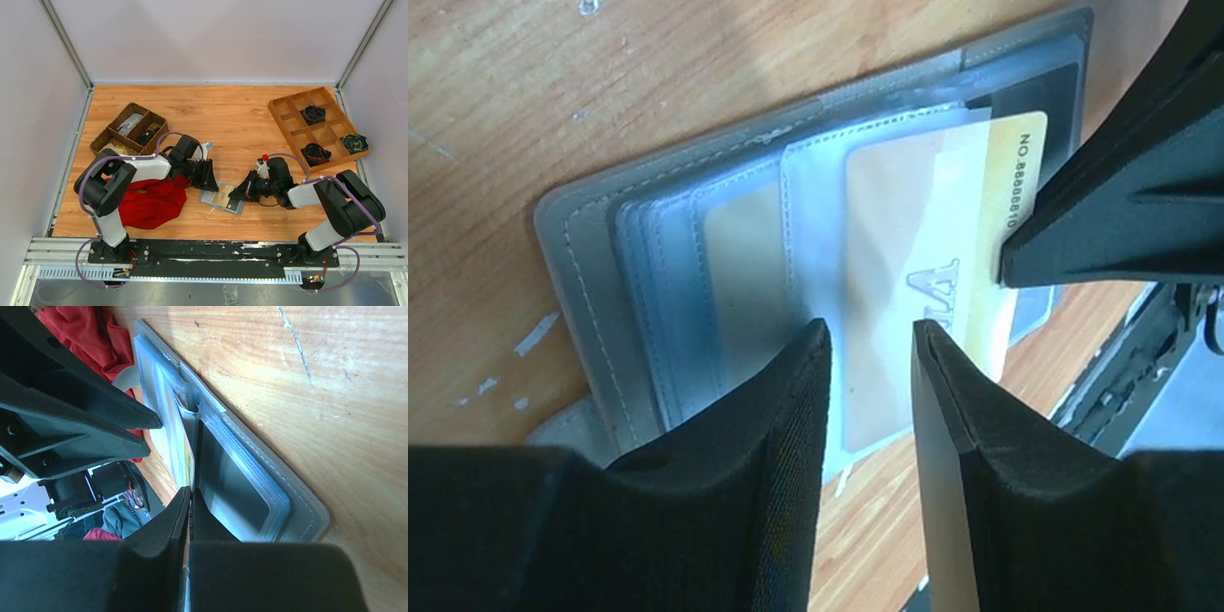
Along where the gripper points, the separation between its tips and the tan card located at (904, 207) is 2 cm.
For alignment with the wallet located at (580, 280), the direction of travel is left.
